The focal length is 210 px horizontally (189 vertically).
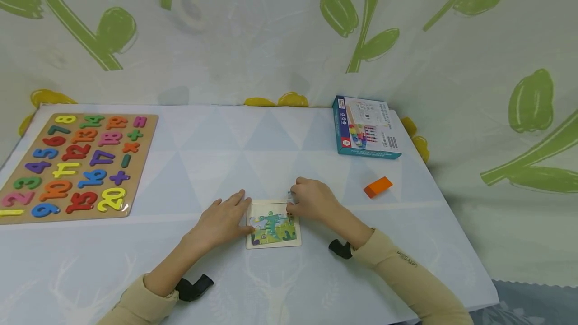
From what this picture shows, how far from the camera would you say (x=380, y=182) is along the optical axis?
51.3 cm

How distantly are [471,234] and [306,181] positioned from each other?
1.409 feet

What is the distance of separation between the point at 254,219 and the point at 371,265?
233 mm

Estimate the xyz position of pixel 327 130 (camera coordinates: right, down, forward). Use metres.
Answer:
(0.106, -0.099, 0.609)

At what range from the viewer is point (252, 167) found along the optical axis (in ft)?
1.700

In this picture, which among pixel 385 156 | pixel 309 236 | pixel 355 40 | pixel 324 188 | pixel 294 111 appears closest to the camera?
pixel 324 188

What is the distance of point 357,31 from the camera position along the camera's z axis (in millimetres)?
488

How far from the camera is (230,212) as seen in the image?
1.207ft

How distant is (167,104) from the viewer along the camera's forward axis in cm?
59.1

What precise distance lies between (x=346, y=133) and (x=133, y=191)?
521 millimetres

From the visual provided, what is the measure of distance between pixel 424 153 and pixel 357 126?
21.2cm

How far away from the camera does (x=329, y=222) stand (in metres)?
0.363

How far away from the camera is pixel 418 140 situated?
617mm

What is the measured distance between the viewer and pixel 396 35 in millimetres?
519

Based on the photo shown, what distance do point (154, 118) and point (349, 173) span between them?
1.758ft

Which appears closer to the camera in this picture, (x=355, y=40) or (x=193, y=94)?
(x=355, y=40)

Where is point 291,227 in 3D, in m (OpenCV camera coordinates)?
(0.001, 0.154, 0.444)

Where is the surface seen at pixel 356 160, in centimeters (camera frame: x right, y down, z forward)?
(17.7, -0.3, 57.1)

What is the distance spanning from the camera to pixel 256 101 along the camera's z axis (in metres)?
0.621

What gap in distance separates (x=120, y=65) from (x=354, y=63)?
57.1 cm

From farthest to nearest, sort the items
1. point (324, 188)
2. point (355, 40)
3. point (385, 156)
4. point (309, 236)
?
point (385, 156), point (355, 40), point (309, 236), point (324, 188)

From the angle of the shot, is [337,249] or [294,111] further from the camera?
[294,111]

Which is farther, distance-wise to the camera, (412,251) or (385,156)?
(385,156)
